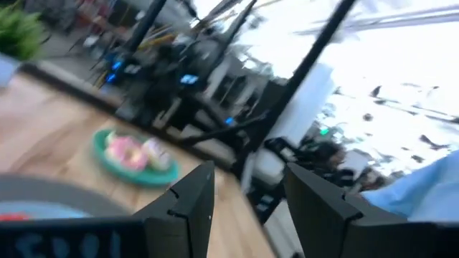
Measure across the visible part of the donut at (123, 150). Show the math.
Real span: about 7.1 cm
Edge pixels: (111, 141), (145, 166)
Span in the image = sqrt((145 - 111)^2 + (166 - 141)^2) = 42 px
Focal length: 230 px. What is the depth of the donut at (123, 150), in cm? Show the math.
Distance from the camera = focal length * real span / span in the image = 230 * 7.1 / 42 = 38.9 cm
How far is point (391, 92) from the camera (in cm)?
296.9
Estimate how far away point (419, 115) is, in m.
2.798
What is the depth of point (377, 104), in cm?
299.3
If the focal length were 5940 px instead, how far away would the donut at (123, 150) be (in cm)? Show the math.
Distance from the camera = focal length * real span / span in the image = 5940 * 7.1 / 42 = 1004.1 cm
